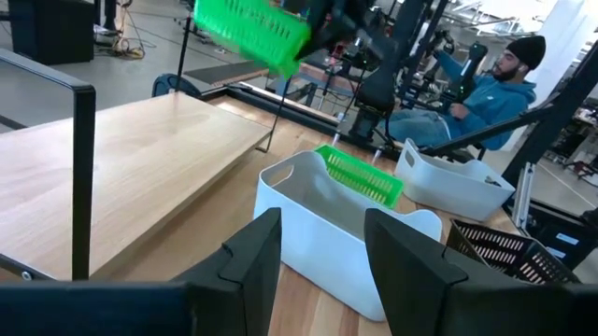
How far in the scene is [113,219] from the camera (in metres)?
0.253

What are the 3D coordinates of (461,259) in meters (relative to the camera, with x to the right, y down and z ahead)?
(0.036, 0.020, 0.068)

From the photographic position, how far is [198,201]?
37.7cm

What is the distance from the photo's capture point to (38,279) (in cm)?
19.8

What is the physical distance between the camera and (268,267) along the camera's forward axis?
0.256 feet

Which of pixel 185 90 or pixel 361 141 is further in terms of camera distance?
pixel 361 141

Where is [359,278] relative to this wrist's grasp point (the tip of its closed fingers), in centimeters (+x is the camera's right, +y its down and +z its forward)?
(4.5, 8.4, 17.8)

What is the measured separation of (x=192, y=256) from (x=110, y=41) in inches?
144.18

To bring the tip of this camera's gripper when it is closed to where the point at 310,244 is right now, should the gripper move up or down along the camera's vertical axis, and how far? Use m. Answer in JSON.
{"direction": "down", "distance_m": 0.055}

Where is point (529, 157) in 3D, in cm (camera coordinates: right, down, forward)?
(50.6, -2.9, 66.5)

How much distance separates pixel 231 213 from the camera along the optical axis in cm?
37.6

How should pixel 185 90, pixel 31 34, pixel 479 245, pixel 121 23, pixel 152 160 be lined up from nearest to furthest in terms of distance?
pixel 152 160, pixel 479 245, pixel 185 90, pixel 31 34, pixel 121 23

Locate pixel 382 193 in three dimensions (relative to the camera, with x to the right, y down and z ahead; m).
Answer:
(0.137, 0.039, 0.509)

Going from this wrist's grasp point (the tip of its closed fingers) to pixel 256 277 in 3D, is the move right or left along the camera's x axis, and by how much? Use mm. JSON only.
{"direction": "left", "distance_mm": 20}

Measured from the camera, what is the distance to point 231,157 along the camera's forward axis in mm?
406

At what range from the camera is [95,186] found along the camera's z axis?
280 mm

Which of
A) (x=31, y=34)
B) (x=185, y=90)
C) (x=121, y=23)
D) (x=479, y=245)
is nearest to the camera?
(x=479, y=245)

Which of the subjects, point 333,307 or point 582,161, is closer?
point 333,307

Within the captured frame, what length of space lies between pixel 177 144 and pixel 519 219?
68.4 cm

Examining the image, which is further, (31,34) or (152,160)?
(31,34)

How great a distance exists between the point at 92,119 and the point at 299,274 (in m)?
0.244

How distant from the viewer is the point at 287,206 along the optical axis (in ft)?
0.995

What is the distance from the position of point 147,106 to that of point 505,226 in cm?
70.1

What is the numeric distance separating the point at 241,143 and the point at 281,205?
18.1 cm

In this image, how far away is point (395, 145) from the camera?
77.1cm

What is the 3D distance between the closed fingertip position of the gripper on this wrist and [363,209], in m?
0.314

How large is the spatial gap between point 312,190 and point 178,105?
0.269 meters
